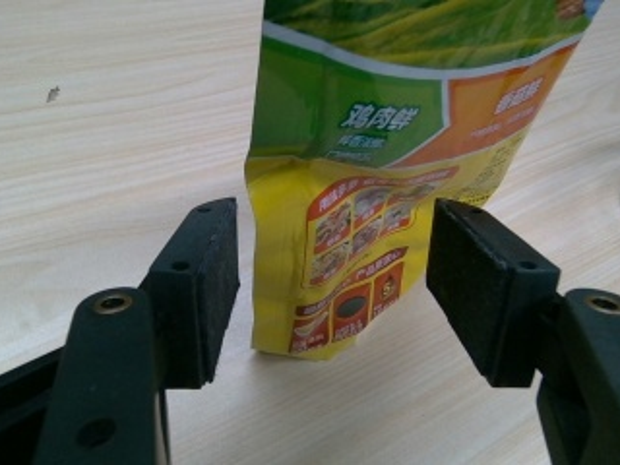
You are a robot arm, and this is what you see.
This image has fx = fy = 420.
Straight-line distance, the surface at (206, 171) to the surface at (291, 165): 5.7 inches.
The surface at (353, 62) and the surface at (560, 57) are 2.6 inches apart.
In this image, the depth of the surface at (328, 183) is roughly 4.1 inches.
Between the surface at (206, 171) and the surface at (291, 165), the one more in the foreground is the surface at (291, 165).
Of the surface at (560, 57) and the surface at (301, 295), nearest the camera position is the surface at (560, 57).
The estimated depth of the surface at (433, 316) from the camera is 7.8 inches.
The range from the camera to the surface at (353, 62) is 3.0 inches.
